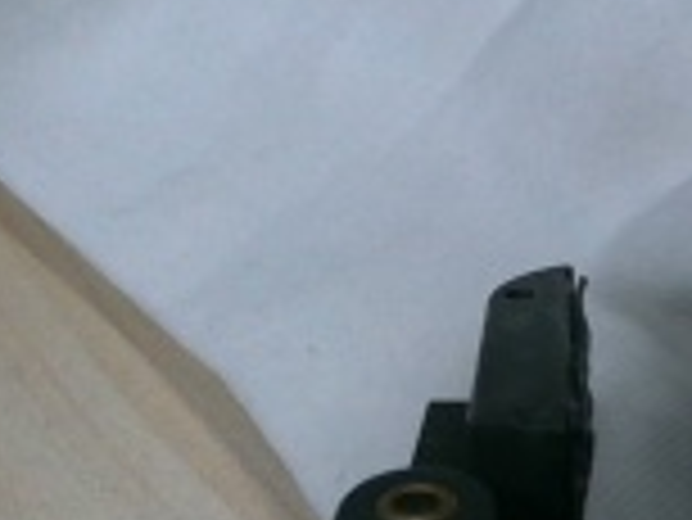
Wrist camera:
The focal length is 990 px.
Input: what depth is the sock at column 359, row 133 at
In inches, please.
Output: The sock at column 359, row 133 sits about 5.1in away.
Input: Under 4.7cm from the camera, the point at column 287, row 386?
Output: no
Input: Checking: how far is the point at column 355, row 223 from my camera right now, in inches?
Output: That's 4.8in.
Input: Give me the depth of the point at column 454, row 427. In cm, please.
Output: 8.0cm.
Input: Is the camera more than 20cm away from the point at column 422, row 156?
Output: no
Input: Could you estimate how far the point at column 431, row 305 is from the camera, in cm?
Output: 10.9cm from the camera.
